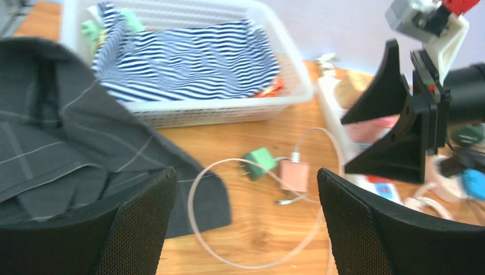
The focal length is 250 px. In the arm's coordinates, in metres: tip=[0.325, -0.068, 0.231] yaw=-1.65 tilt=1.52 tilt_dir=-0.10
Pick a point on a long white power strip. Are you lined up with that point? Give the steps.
Long white power strip: pixel (384, 189)
Spot straight below the gripper: (197, 251)
Error right in the picture ≈ 0.311 m
Error up in the picture ≈ 0.119 m
Picture right, in the arm's axes = (cos(yaw), sin(yaw)) = (cos(-1.65), sin(-1.65)) = (-0.079, -0.997)
Picture up, in the arm's axes = (-sin(yaw), cos(yaw)) = (0.997, -0.079)
Move = error right · picture right + error up · picture up = 0.311 · (-0.079, -0.997) + 0.119 · (0.997, -0.079) = (0.094, -0.319) m
Goal = tip + move = (0.325, -0.068) + (0.094, -0.319) = (0.419, -0.387) m
Distance to move = √(0.094² + (-0.319)²) = 0.333 m
Lined up (within 0.02 m)? 0.333 ≥ 0.02, so no
